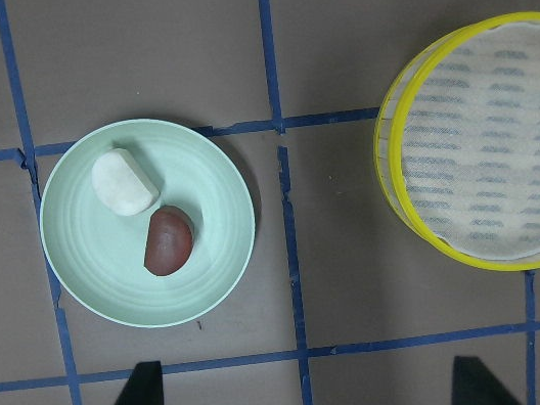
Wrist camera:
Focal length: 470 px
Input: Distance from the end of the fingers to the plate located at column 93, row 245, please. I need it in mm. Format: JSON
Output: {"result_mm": 358}
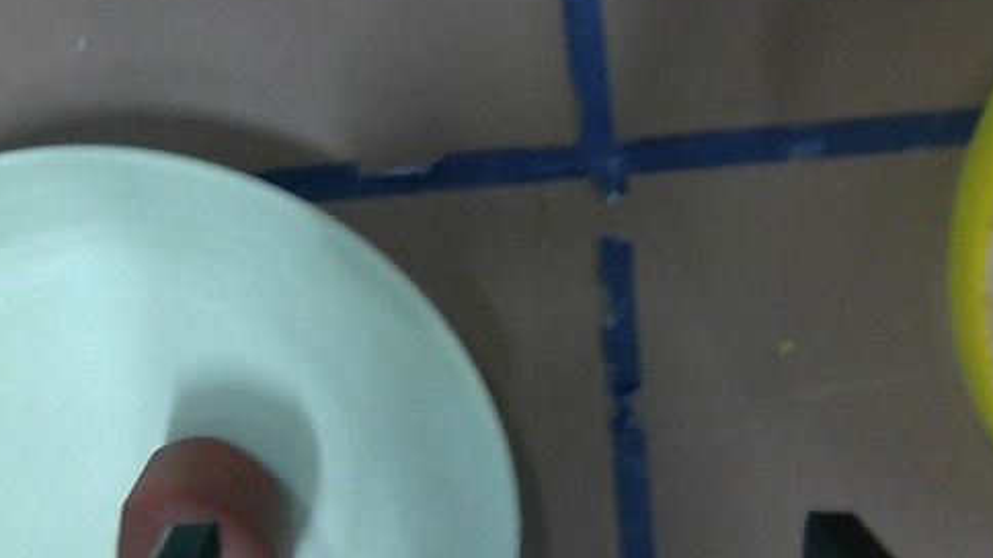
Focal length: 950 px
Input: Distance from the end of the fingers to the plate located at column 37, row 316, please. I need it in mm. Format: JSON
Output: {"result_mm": 150}
